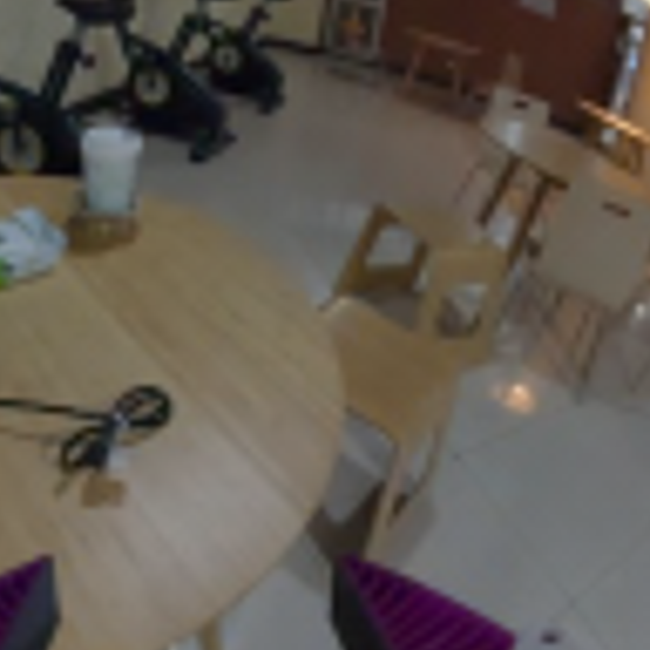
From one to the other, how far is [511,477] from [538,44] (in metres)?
7.02

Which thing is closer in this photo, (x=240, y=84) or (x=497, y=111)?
(x=497, y=111)

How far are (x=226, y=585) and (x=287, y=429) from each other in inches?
7.81

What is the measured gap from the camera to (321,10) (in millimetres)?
6848

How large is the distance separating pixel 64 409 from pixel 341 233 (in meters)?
2.50

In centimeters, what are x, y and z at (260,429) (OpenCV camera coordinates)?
(-6.4, 10.7, 59.9)

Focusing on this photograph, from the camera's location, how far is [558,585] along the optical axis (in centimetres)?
151.0

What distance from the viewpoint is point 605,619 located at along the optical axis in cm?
143.7

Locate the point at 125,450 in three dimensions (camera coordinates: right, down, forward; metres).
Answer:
(-0.186, 0.119, 0.529)

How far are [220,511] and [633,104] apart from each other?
20.669ft

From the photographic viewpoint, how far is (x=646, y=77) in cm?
499.1

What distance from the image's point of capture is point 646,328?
3.07 metres

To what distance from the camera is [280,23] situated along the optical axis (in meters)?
6.84

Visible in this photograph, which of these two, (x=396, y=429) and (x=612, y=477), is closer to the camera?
(x=396, y=429)

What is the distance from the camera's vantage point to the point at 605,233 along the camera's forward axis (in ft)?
6.10

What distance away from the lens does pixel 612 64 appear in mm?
6925

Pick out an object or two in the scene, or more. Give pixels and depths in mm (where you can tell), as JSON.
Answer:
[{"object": "black cable", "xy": [145, 409]}, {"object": "round wooden table", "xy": [199, 457], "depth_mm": 547}, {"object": "white cup", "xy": [111, 172], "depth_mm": 784}]

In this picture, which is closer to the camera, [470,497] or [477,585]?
[477,585]
